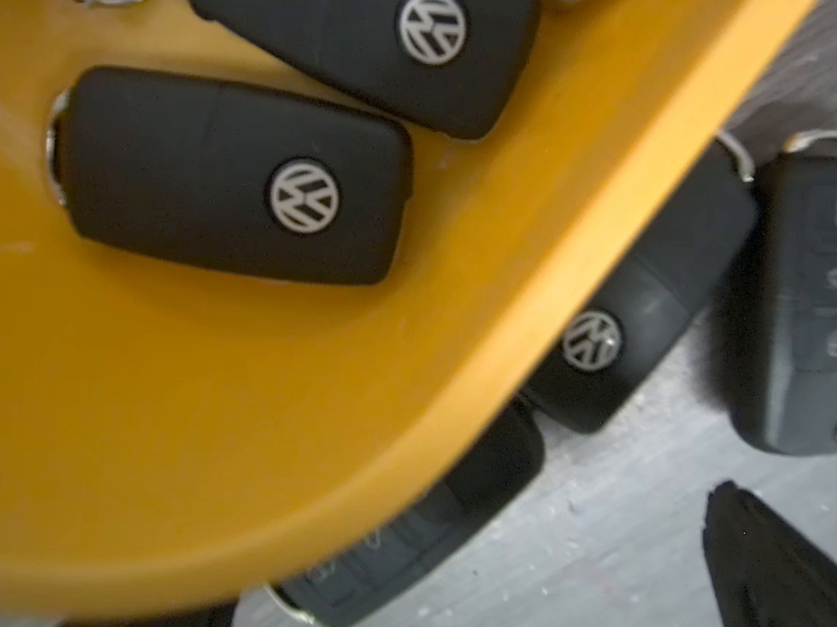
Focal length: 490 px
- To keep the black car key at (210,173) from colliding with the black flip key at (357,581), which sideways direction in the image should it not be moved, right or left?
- Right
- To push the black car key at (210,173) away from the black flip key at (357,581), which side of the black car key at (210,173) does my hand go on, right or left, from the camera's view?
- Right
